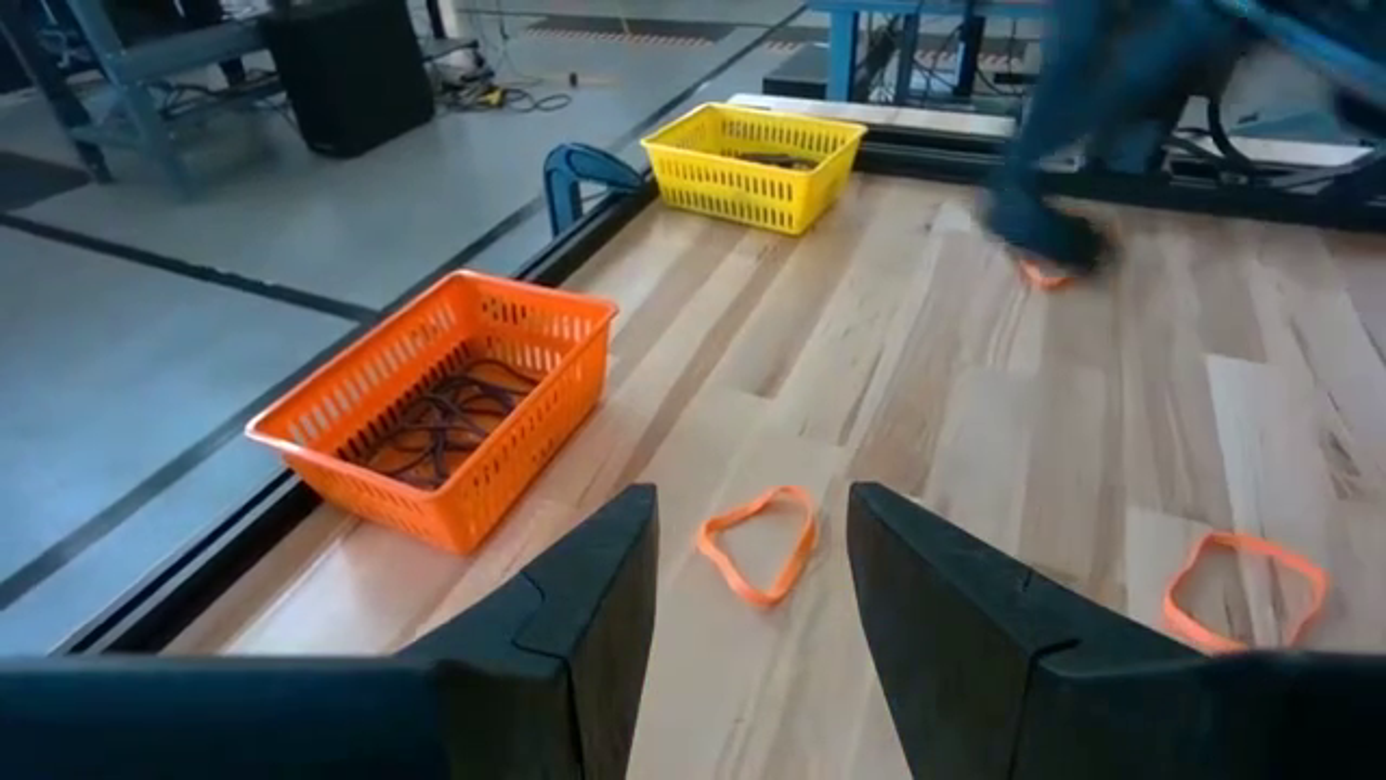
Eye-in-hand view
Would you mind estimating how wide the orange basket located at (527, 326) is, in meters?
~0.149 m

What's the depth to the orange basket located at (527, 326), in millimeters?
~401 mm

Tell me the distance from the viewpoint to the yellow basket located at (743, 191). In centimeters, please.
~53.7 cm

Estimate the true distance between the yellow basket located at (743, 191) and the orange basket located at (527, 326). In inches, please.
~8.8 in

